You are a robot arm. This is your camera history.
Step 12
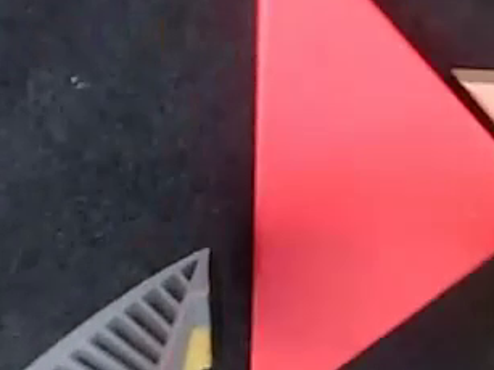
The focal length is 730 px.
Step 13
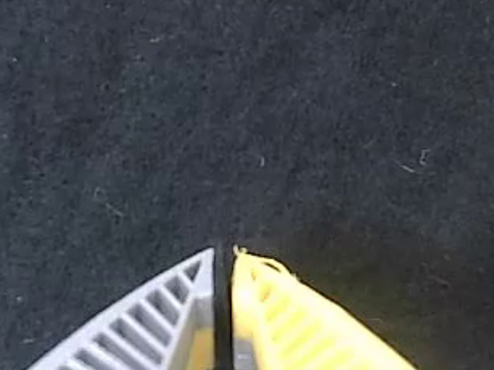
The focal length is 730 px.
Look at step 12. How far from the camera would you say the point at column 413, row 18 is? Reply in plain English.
The depth is 11.2 centimeters.
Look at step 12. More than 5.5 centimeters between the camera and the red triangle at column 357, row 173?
yes
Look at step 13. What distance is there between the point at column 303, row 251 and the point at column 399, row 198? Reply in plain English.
2.3 centimeters
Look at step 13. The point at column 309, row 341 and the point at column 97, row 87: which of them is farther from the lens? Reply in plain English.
The point at column 97, row 87 is farther.
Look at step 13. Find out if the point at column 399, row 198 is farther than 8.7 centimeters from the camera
yes
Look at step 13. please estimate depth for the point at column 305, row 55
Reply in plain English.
I'd estimate 15.5 centimeters.
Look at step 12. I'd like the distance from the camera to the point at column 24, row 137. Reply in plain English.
Depth: 12.0 centimeters.
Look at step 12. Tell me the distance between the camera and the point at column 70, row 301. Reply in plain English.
Roughly 13.4 centimeters.
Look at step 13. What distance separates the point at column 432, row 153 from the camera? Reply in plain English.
I'd say 15.2 centimeters.
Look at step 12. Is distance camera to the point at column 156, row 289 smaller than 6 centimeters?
no
